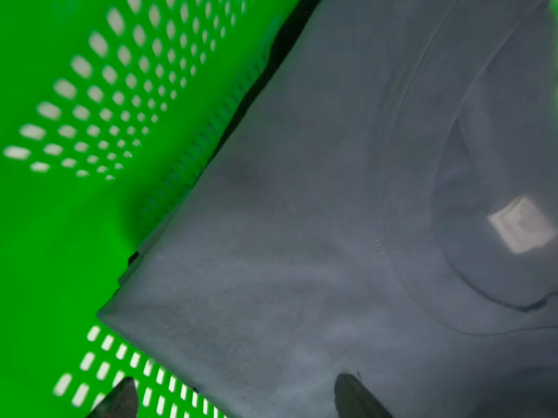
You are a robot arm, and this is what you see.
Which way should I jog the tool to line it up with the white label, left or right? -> right
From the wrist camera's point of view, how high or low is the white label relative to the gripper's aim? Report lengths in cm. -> 2.6 up
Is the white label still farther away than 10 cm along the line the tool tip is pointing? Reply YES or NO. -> NO
